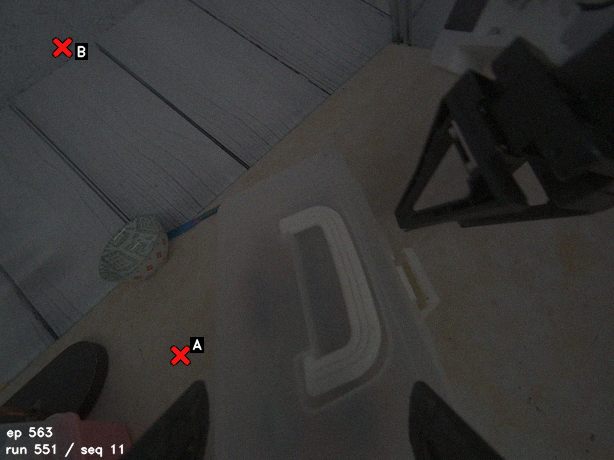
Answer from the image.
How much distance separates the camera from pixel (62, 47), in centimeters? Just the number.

34.8

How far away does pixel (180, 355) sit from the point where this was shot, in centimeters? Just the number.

31.8

